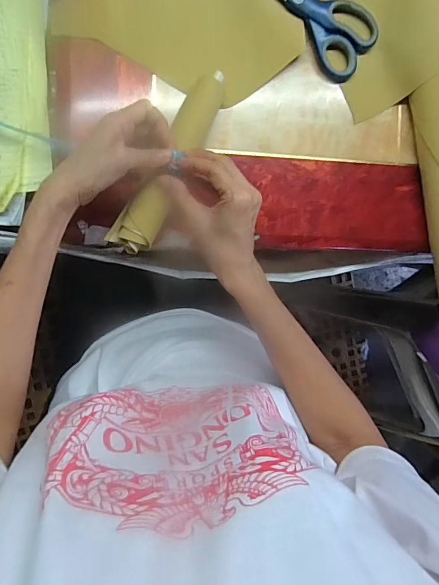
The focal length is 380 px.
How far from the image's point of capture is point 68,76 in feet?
1.27

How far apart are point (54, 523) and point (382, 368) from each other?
4.039ft

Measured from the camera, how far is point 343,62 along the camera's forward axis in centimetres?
43.2

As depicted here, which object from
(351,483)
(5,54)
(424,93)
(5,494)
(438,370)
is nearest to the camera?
(5,494)

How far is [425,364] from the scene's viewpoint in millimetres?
823

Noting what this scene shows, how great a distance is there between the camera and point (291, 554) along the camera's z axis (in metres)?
0.21

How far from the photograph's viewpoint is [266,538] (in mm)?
213

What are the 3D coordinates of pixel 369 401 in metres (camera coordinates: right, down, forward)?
(0.497, 0.361, 1.329)

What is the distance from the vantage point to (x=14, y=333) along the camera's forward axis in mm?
316

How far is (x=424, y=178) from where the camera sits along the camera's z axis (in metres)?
0.46

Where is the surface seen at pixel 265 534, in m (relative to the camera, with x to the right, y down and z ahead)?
(0.024, 0.129, 0.215)

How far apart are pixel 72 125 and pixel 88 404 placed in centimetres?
28.8

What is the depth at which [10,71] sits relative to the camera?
1.314 ft

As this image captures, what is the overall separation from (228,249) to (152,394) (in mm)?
151

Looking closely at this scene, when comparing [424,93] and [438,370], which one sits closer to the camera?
[424,93]

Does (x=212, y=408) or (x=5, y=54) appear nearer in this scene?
(x=212, y=408)

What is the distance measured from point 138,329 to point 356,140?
0.34m

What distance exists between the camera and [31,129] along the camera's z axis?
1.312 feet

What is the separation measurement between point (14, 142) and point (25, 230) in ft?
0.50

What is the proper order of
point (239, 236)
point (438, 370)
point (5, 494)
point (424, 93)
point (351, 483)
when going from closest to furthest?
1. point (5, 494)
2. point (351, 483)
3. point (239, 236)
4. point (424, 93)
5. point (438, 370)

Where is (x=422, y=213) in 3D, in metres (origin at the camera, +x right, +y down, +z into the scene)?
(0.243, -0.096, 0.470)

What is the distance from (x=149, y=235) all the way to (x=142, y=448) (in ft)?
0.66
